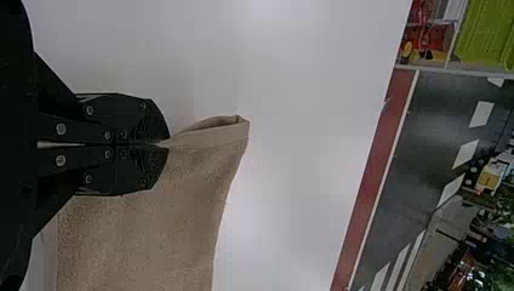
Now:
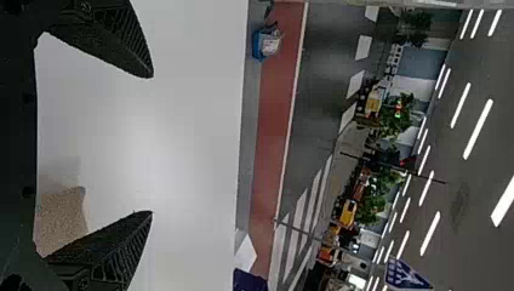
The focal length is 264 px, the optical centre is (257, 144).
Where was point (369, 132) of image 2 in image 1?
[478, 212]
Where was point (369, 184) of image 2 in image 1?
[472, 278]
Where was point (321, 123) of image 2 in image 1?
[417, 191]
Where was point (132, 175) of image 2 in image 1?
[257, 247]
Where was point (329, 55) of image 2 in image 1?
[437, 119]
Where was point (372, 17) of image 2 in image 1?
[497, 82]
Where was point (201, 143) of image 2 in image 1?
[317, 221]
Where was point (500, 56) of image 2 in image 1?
out of view
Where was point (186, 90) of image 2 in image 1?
[317, 171]
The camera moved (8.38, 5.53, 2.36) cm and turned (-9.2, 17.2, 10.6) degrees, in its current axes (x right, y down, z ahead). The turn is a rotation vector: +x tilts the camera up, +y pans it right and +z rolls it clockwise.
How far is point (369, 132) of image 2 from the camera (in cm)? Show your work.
In image 1: (478, 212)
Lens distortion: small
Without the rotation = (478, 212) rotated by (9.2, -17.2, -10.6) degrees = (369, 133)
Shift in y = 133 − 132 = 1 px, too small to triangulate
Depth ≈ 992.4 cm
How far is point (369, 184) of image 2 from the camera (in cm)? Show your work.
In image 1: (472, 278)
Lens distortion: small
Without the rotation = (472, 278) rotated by (9.2, -17.2, -10.6) degrees = (369, 185)
Shift in y = 185 − 184 = 1 px, too small to triangulate
Depth ≈ 1000.6 cm
